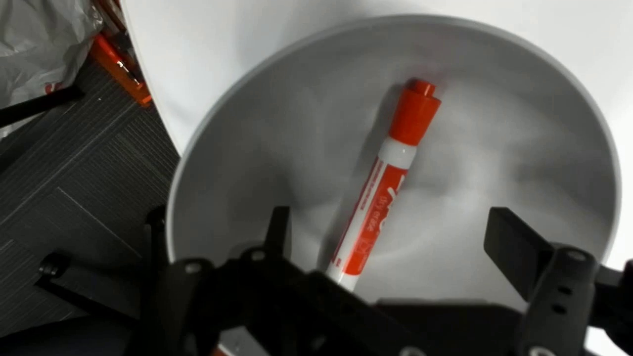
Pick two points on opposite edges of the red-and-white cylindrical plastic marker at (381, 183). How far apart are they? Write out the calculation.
True span ≈ 1.6 cm
Edge pixels: (368, 177), (398, 191)
Apparent span = √((398 - 368)² + (191 - 177)²) = 33 px
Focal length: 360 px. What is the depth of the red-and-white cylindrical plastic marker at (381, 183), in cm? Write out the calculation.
Distance from the camera = focal length · true span / apparent span = 360 · 1.6 / 33 = 17.5 cm
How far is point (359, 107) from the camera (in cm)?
17.6
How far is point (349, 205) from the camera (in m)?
0.200
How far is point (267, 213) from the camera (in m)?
0.183
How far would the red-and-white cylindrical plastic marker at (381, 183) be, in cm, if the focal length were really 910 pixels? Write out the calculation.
Distance from the camera = focal length · true span / apparent span = 910 · 1.6 / 33 = 44.1 cm
